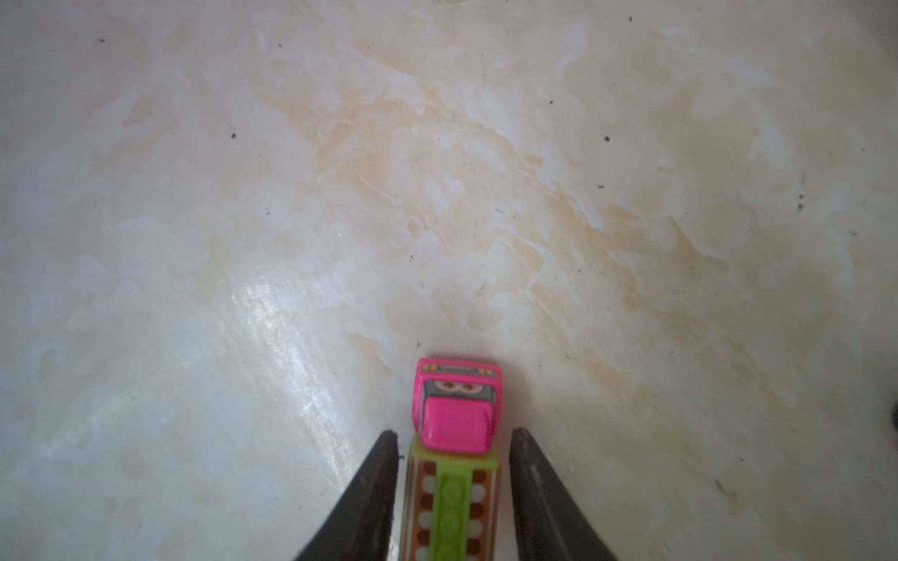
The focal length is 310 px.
Input: For the tool to point directly at the pink-cabbed toy truck at (x=453, y=417), does it move up or down in the camera picture?
[A] down
[B] up
Output: B
